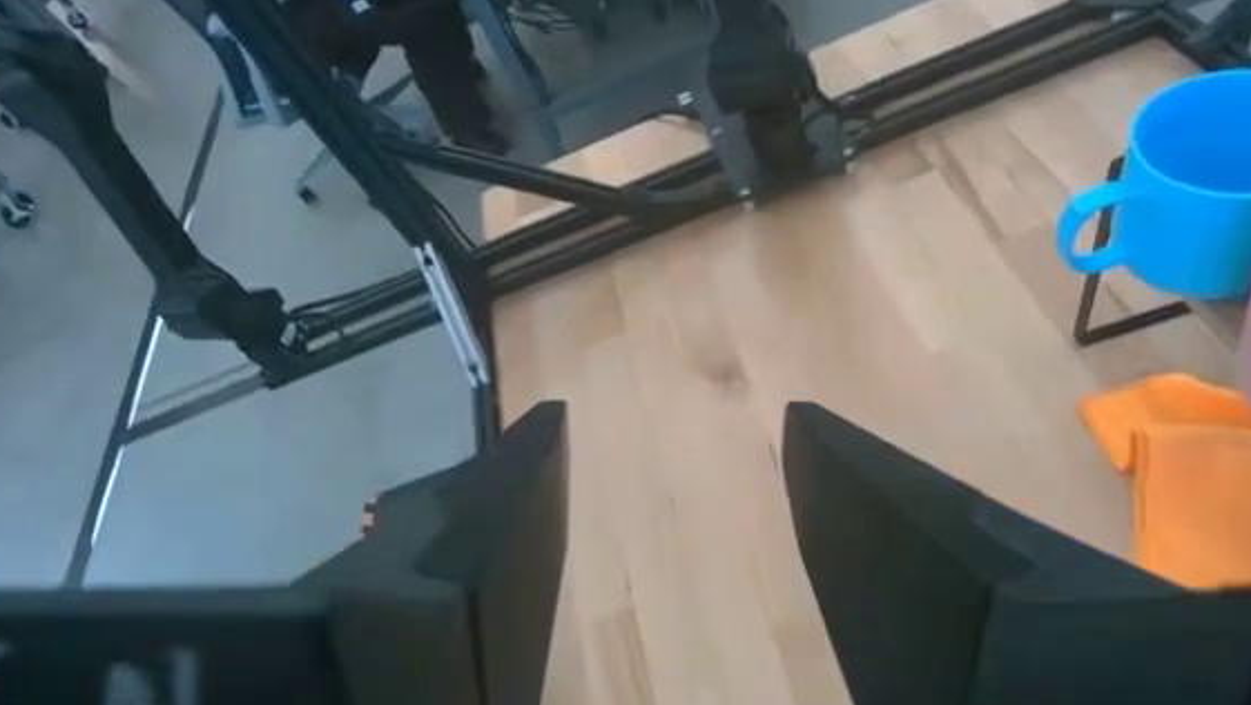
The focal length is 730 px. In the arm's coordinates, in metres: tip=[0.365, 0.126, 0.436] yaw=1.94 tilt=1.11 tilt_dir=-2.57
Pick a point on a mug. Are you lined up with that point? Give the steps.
Mug: pixel (1227, 137)
Spot straight below the gripper: below the picture
Gap right in the picture ≈ 0.241 m
Gap up in the picture ≈ 0.263 m
Picture right, in the arm's axes = (cos(yaw), sin(yaw)) = (cos(1.94), sin(1.94)) = (-0.361, 0.933)
Picture up, in the arm's axes = (-sin(yaw), cos(yaw)) = (-0.933, -0.361)
Move = gap right × picture right + gap up × picture up = 0.241 × (-0.361, 0.933) + 0.263 × (-0.933, -0.361) = (-0.332, 0.130) m
Goal = tip + move = (0.365, 0.126) + (-0.332, 0.130) = (0.033, 0.256) m
Distance to move = √((-0.332)² + 0.130²) = 0.357 m
Lined up (within 0.02 m)? 0.357 ≥ 0.02, so no
